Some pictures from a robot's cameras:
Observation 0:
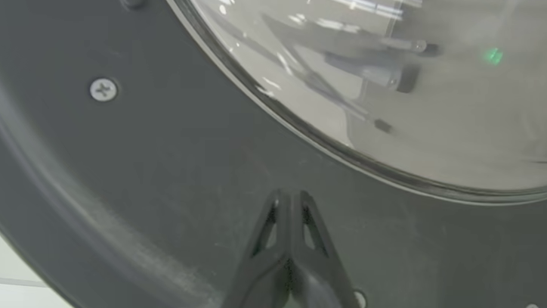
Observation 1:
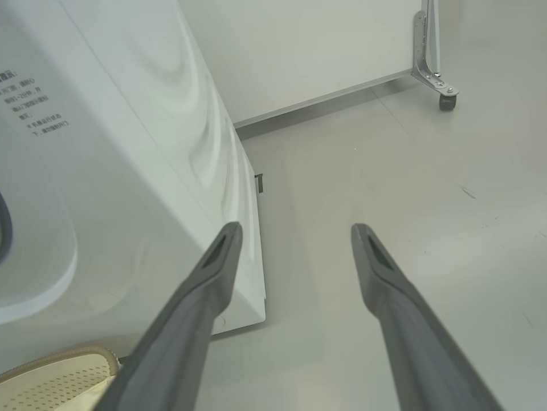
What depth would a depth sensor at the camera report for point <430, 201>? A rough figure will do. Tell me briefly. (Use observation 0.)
The distance between the lens and point <430, 201> is 5 inches.

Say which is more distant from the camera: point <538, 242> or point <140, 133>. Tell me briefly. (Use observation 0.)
Ranking point <538, 242> and point <140, 133> by depth, the farther comes out as point <538, 242>.

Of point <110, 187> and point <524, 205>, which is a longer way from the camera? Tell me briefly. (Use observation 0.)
Of point <110, 187> and point <524, 205>, the more remote from the camera is point <524, 205>.

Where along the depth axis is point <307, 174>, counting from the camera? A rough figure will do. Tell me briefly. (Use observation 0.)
Point <307, 174> appears at a camera distance of 5 inches.

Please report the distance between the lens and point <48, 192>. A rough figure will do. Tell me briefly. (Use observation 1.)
The camera is separated from point <48, 192> by 10 inches.

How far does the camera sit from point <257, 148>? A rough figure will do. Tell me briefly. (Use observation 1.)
Point <257, 148> sits 34 inches from the camera.

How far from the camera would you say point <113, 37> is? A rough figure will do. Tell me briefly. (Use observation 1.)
From the lens, point <113, 37> is about 9 inches away.

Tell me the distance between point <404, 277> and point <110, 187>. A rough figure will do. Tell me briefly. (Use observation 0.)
The direct distance between point <404, 277> and point <110, 187> works out to 3 inches.

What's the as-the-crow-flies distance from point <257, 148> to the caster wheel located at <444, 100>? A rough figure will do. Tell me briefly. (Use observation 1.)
Measured point to point, point <257, 148> and the caster wheel located at <444, 100> are 21 inches apart.

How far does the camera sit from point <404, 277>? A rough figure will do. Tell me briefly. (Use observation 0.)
Point <404, 277> has a depth from the camera of 4 inches.

